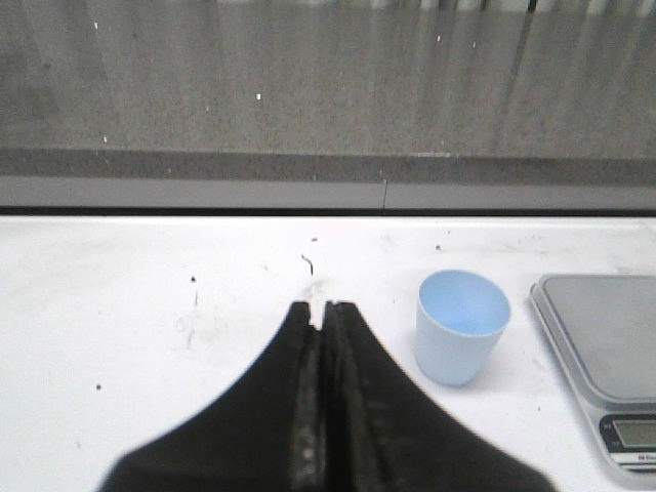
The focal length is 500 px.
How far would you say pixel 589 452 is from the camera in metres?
0.401

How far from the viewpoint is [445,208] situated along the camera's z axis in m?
0.645

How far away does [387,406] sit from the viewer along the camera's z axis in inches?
2.91

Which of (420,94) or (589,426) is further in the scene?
(420,94)

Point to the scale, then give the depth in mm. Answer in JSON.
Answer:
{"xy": [605, 350], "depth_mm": 436}

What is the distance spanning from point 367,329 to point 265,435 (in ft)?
0.144

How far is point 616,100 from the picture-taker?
724mm

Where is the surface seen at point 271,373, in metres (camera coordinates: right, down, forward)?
(-0.010, 0.025, 0.085)

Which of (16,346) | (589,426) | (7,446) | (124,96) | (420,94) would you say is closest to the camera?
(7,446)

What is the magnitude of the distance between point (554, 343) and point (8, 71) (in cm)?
78.1

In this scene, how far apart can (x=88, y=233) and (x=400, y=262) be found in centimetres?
36.4

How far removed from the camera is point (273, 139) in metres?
0.594

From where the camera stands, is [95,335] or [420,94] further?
[420,94]

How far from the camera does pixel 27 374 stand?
0.438 m

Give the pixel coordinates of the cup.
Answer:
(461, 326)

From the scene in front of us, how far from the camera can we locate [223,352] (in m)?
0.465

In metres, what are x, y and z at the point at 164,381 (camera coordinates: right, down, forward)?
(-0.142, 0.137, 0.438)

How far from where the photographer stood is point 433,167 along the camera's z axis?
1.944ft

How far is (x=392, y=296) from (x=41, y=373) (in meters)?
0.332
